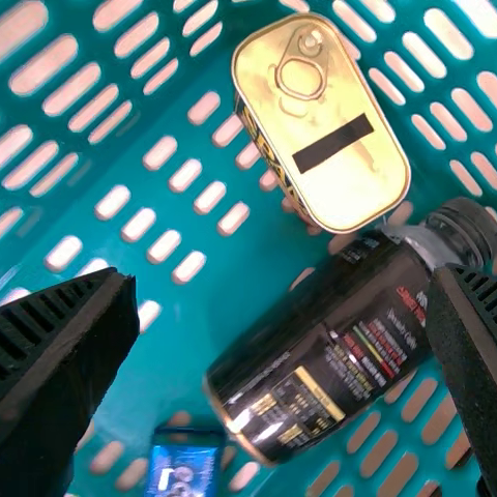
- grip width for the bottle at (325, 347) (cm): 6.8
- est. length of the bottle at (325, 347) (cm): 16.3
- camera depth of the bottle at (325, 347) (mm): 181
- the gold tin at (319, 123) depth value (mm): 192
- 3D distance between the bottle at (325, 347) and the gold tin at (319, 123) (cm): 10.4
